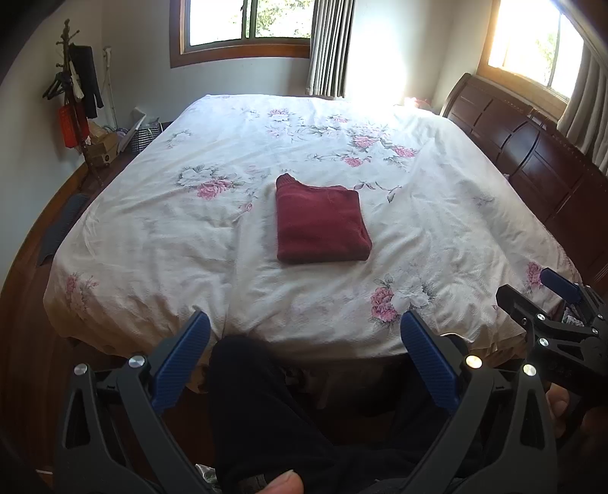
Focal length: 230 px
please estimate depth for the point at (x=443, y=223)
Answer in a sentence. The camera is 690mm from the point at (x=443, y=223).
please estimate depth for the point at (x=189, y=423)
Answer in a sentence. The camera is 606mm from the point at (x=189, y=423).
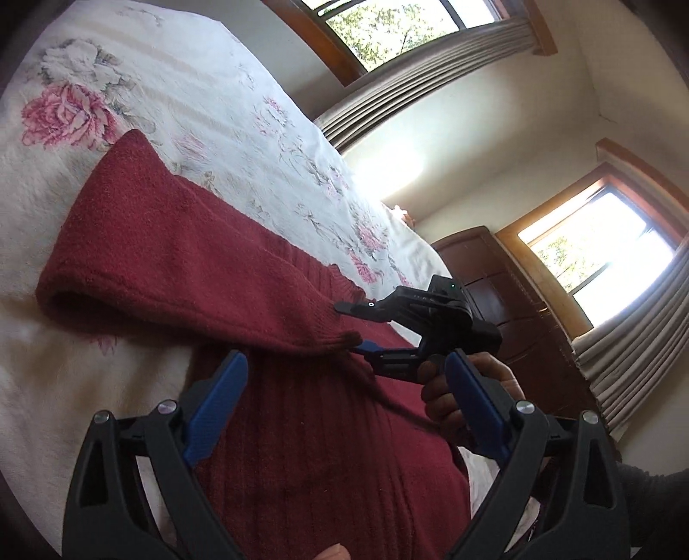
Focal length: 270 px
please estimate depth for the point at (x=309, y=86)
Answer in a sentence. The camera is 1370mm from the point at (x=309, y=86).
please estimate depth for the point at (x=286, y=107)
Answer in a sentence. The camera is 889mm from the point at (x=286, y=107).
